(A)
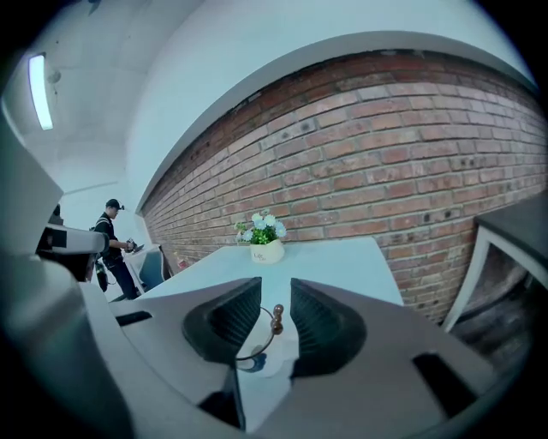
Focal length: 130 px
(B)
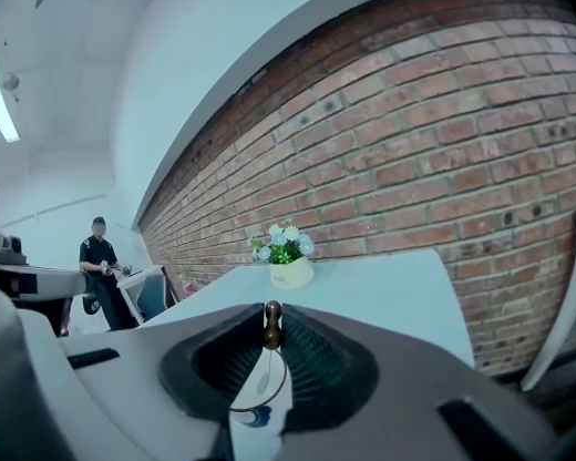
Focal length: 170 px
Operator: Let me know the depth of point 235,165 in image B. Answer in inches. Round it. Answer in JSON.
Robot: {"value_in": 25}
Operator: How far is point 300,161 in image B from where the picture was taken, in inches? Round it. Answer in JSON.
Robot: {"value_in": 19}
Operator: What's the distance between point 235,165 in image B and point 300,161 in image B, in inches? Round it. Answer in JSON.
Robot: {"value_in": 12}
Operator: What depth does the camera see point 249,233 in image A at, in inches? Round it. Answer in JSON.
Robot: {"value_in": 16}
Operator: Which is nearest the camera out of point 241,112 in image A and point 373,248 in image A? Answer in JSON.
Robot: {"value": "point 373,248 in image A"}
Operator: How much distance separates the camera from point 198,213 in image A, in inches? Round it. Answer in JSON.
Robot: {"value_in": 33}
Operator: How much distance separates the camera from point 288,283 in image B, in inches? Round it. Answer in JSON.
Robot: {"value_in": 17}
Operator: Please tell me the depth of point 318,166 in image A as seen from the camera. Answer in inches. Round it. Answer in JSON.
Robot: {"value_in": 17}
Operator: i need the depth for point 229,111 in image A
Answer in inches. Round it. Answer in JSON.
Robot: {"value_in": 21}
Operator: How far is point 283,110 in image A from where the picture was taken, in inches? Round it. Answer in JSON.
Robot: {"value_in": 17}
